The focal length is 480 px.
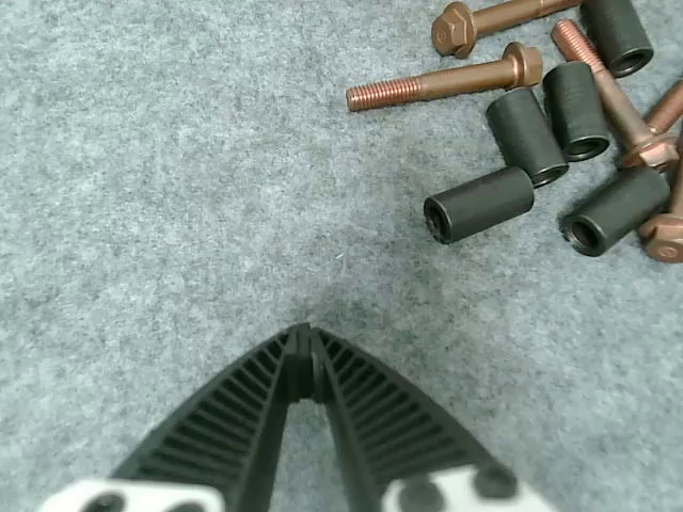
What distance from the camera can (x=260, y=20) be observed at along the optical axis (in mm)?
203

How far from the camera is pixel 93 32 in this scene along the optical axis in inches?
7.73

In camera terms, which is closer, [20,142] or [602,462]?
[602,462]

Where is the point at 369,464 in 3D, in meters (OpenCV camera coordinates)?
(0.005, 0.035, 0.082)

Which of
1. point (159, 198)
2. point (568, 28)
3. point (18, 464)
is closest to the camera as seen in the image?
point (18, 464)

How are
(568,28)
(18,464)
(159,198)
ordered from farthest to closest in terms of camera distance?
(568,28) → (159,198) → (18,464)

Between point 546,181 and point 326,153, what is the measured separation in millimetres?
83

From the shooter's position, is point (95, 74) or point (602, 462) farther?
point (95, 74)

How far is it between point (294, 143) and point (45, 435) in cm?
12.8

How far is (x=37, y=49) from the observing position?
0.192m

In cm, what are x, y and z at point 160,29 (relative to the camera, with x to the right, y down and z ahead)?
(-7.3, -9.3, 19.9)

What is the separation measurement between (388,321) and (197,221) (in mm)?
77

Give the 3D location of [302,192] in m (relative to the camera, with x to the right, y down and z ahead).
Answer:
(-0.014, -0.024, 0.178)

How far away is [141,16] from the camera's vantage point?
0.200 meters

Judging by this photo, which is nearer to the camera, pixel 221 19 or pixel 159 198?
pixel 159 198

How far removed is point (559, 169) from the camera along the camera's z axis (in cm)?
17.3

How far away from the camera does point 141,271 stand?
0.166m

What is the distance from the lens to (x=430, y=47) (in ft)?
0.667

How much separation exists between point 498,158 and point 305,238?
0.269 feet

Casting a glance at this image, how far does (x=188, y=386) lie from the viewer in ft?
0.509

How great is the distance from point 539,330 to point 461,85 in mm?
96

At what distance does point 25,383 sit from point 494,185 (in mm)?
166

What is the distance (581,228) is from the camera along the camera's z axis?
17.2 cm
